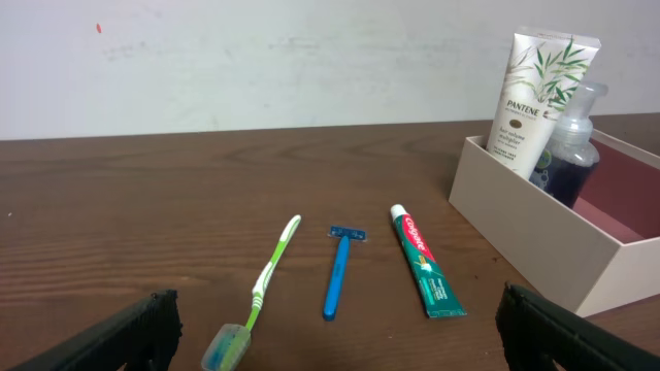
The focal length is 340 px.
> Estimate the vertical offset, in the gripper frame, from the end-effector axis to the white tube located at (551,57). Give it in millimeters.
up by 46 millimeters
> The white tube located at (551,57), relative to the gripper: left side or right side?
right
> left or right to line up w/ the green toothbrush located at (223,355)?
left
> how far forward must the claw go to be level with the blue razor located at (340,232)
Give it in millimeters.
about 236 millimeters
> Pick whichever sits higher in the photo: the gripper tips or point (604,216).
point (604,216)
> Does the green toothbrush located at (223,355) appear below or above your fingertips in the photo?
below
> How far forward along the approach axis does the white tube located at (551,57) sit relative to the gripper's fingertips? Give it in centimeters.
about 24 centimeters
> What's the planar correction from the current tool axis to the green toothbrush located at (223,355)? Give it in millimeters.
left by 78 millimeters; down by 143 millimeters
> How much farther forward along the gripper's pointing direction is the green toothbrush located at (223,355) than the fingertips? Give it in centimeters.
about 9 centimeters
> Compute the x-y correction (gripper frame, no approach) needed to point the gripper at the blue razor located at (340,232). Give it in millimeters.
right by 9 millimeters; down by 134 millimeters
